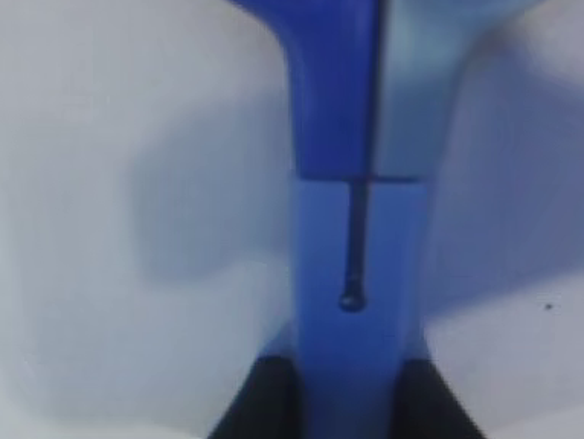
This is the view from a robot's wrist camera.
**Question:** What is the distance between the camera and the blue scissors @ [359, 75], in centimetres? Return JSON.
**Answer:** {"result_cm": 9.1}

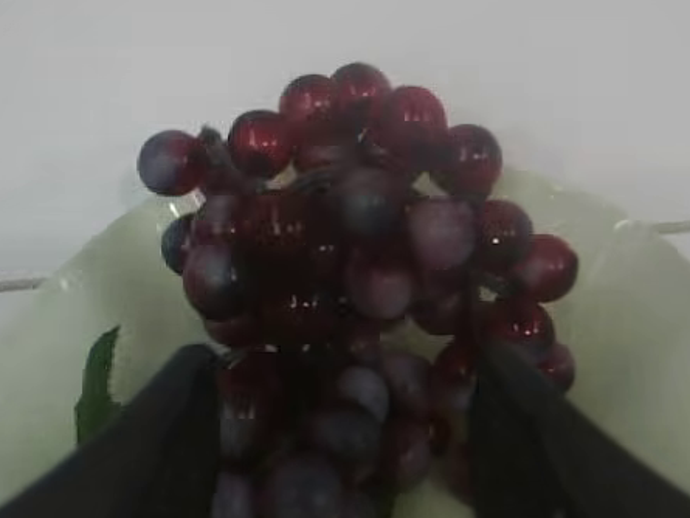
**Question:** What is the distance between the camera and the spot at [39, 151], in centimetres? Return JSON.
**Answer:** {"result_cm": 30.1}

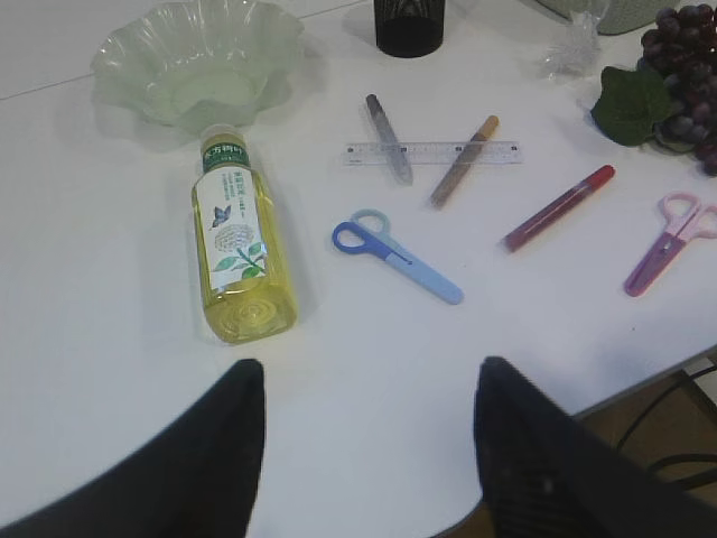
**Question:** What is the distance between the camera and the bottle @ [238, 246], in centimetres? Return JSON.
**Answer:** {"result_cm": 38.7}

